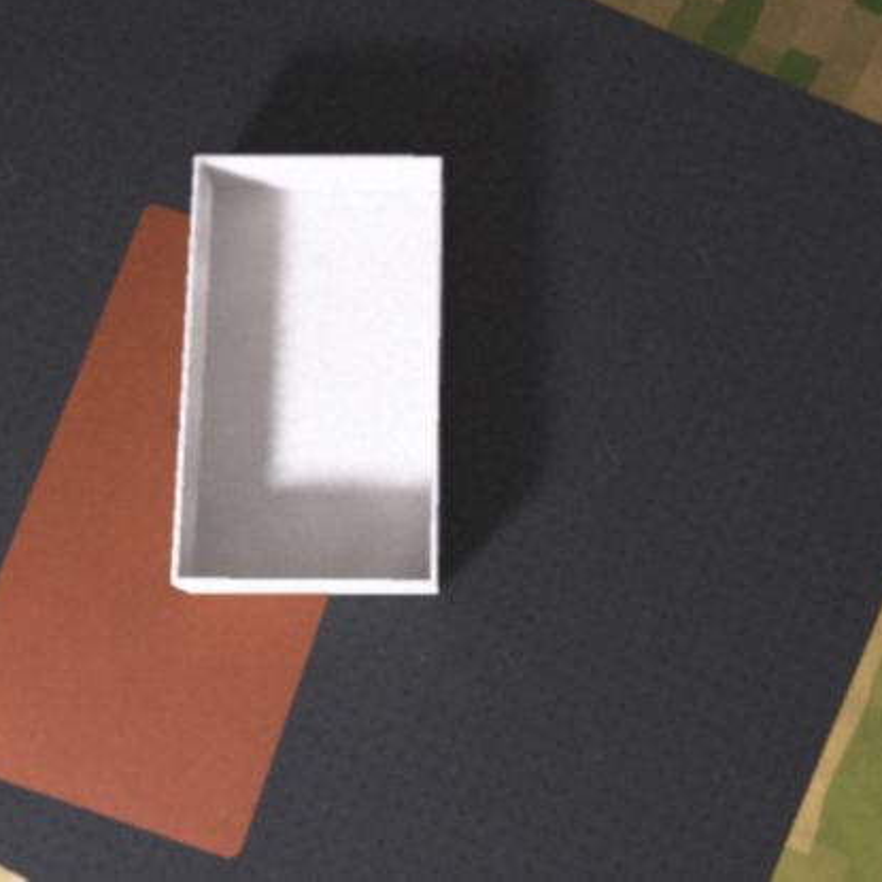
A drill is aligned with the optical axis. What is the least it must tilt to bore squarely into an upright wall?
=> approx. 80 degrees
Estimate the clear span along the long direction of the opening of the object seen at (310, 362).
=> approx. 11 in
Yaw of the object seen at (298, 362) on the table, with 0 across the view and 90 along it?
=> approx. 89 degrees
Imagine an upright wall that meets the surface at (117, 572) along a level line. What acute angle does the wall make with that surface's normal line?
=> approx. 0 degrees
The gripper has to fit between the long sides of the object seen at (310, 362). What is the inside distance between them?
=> approx. 7 in
